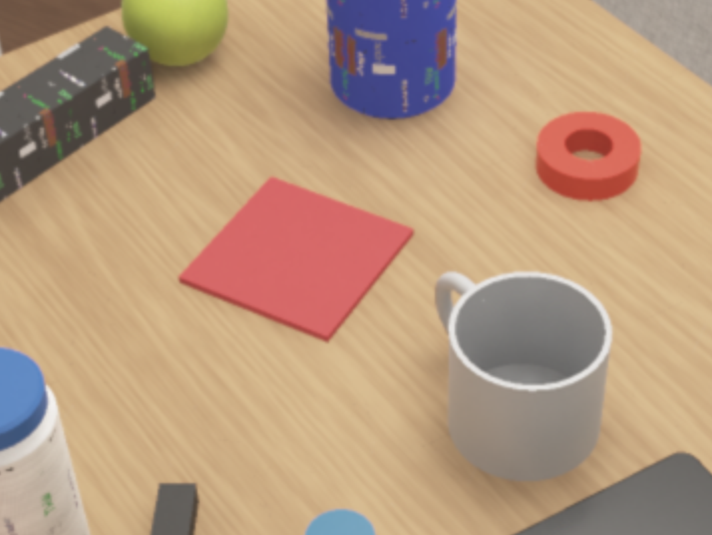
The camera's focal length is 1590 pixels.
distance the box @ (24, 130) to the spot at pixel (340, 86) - 211 mm.
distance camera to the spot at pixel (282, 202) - 1019 mm.
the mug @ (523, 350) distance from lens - 907 mm.
